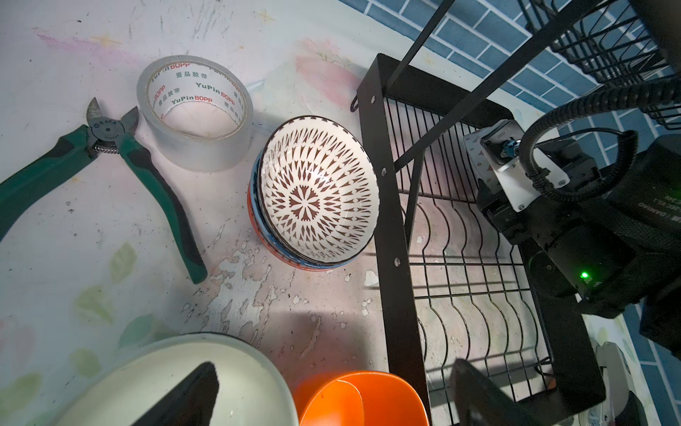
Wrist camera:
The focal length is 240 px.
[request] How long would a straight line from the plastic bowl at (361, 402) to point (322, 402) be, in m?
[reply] About 0.042 m.
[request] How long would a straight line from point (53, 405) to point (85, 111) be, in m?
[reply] About 0.227 m.
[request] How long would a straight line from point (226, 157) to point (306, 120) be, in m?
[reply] About 0.097 m.
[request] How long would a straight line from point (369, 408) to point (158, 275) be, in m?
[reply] About 0.229 m.
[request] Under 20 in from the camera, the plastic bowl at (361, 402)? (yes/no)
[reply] Yes.
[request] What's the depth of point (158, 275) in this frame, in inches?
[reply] About 8.2 in.
